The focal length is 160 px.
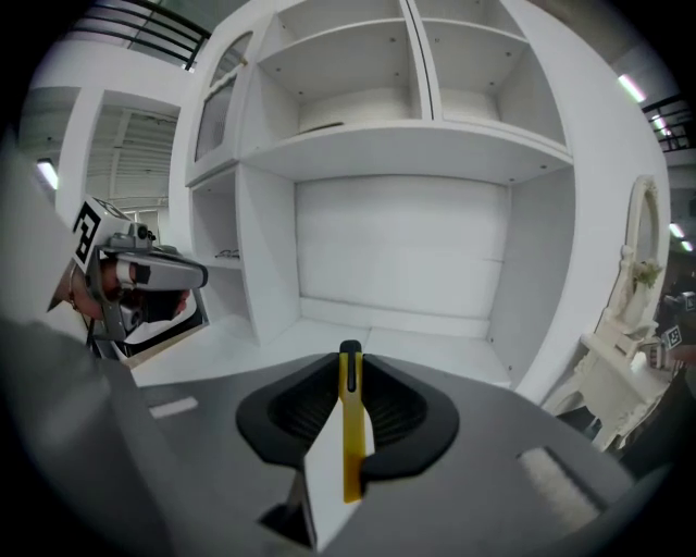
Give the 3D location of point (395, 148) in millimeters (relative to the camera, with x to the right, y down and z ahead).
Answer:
(87, -250, 276)

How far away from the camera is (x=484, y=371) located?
12.69 inches

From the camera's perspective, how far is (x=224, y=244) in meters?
0.533

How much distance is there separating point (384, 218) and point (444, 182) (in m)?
0.209

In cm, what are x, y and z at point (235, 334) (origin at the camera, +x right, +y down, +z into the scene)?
(-39.8, 20.9, 47.5)

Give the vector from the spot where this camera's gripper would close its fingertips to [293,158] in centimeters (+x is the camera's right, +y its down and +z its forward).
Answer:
(-12.8, -31.9, 21.5)

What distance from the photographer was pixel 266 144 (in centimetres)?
35.6

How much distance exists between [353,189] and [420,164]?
8.43 inches

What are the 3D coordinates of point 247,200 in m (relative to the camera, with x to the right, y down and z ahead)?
(-0.257, -0.180, 0.346)

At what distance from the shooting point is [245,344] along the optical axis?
440 mm

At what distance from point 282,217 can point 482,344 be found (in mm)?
761

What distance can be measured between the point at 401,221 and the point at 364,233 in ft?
0.393

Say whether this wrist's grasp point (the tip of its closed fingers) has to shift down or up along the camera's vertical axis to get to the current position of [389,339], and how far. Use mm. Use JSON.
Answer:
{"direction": "down", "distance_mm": 154}

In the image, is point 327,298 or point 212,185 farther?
point 327,298

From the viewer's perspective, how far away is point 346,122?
423mm

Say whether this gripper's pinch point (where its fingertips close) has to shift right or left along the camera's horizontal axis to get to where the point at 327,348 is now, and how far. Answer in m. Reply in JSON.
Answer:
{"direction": "left", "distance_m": 0.064}

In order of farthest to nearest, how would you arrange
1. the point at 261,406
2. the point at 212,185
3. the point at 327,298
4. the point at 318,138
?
1. the point at 327,298
2. the point at 212,185
3. the point at 318,138
4. the point at 261,406

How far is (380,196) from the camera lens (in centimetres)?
46.8

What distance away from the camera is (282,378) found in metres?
0.065

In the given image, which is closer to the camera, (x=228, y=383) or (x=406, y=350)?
(x=228, y=383)

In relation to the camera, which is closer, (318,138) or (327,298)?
(318,138)

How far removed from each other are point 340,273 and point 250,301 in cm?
30.0

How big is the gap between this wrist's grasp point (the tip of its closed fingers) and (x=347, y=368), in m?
0.013

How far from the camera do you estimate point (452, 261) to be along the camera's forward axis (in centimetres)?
45.4

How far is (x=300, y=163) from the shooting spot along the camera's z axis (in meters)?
0.357

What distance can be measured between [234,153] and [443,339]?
30.29 inches

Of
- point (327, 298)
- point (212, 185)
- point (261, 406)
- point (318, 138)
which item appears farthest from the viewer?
point (327, 298)
